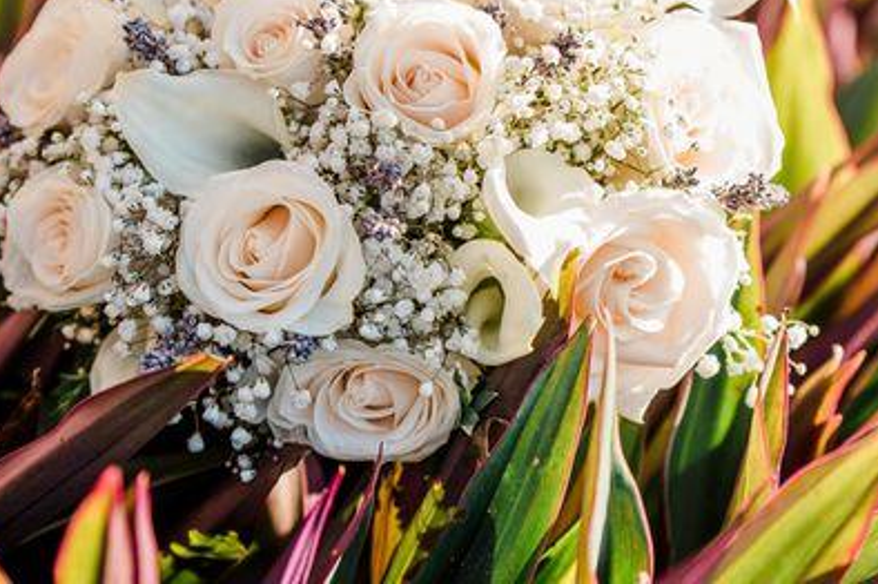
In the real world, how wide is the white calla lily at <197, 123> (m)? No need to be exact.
~0.05 metres.

